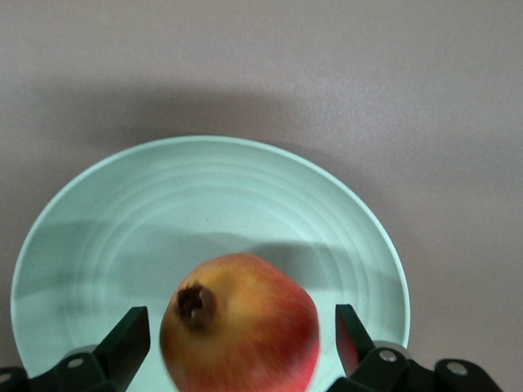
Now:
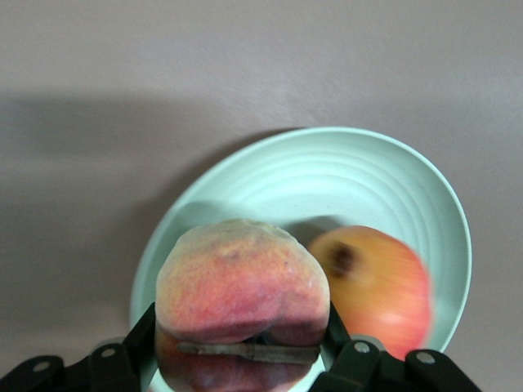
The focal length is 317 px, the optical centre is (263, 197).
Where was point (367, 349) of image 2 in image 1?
on the gripper
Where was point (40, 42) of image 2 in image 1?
out of view
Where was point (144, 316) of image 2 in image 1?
on the gripper
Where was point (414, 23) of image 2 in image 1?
[369, 28]
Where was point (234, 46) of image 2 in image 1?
[152, 40]
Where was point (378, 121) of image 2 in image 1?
[316, 138]
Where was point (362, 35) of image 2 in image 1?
[301, 38]
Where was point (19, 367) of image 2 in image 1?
on the gripper
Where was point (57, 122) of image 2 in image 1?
out of view
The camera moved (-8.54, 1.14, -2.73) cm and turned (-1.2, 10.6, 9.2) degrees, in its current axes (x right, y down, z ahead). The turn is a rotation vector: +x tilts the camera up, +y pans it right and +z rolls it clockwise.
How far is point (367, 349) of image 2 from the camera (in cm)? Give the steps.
In image 1: it moves with the camera, so can't triangulate
Depth ≈ 10.7 cm
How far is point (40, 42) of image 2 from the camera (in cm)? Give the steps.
In image 1: out of view, so can't triangulate
Depth ≈ 15.8 cm
